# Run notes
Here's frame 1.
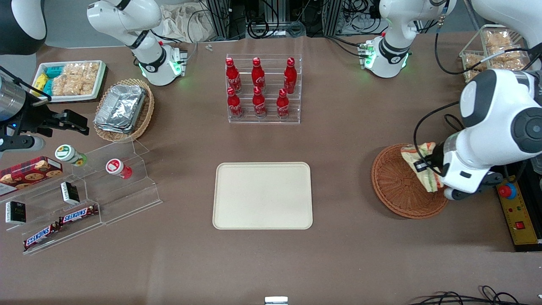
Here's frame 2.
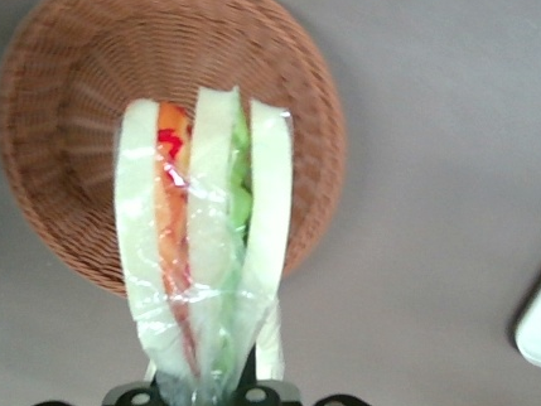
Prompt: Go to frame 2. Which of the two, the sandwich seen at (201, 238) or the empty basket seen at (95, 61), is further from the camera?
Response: empty basket

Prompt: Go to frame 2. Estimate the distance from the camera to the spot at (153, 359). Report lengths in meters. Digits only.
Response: 0.132

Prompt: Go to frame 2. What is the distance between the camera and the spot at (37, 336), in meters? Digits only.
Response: 0.541

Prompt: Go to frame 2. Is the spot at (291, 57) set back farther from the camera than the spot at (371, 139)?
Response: No.

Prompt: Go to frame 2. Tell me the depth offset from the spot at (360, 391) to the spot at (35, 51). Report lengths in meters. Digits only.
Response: -0.137

